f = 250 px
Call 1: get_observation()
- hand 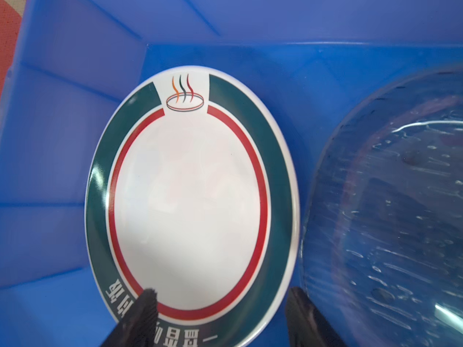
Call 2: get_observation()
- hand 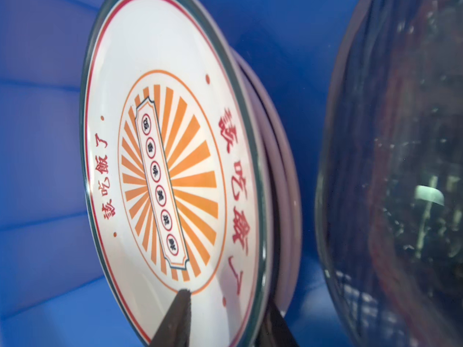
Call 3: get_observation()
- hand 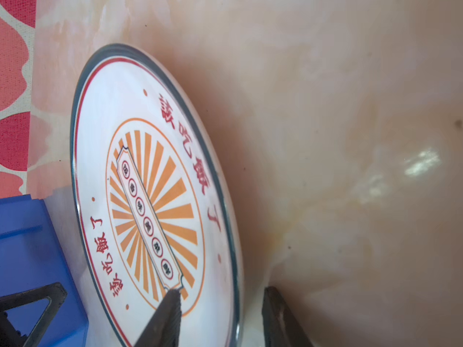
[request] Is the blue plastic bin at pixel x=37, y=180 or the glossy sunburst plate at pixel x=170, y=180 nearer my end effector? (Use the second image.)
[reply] The glossy sunburst plate.
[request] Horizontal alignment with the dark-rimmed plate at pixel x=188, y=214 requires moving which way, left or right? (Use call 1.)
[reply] Left.
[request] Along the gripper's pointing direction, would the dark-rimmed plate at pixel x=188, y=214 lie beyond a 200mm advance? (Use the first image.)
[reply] No.
